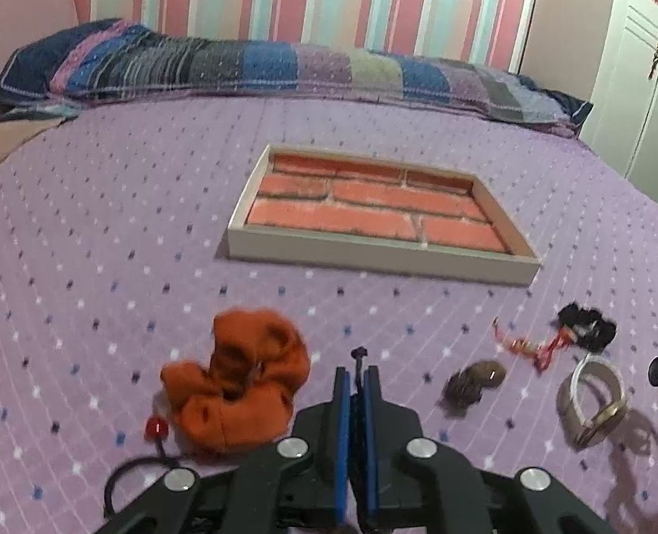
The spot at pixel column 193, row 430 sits 175 mm from the camera.
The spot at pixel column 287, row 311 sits 304 mm from the camera.
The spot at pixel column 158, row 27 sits 1303 mm from the camera.
